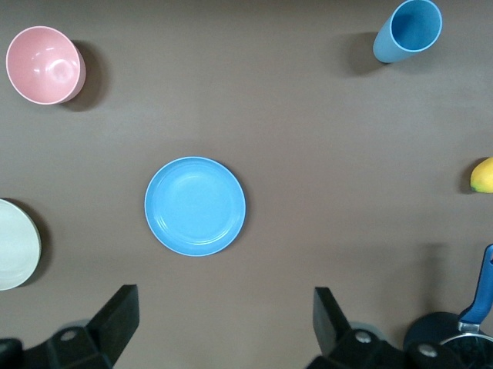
Quick check: the blue plate wider than 10 cm? Answer yes or no. -> yes
